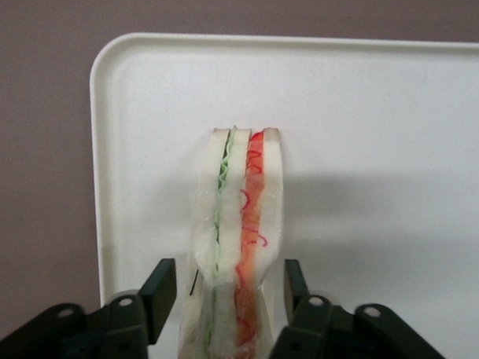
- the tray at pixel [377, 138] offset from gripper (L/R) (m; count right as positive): +0.10
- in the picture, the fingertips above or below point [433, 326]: above
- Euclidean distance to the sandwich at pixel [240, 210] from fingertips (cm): 3
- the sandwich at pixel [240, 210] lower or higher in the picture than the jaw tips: higher
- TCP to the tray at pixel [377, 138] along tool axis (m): 0.07
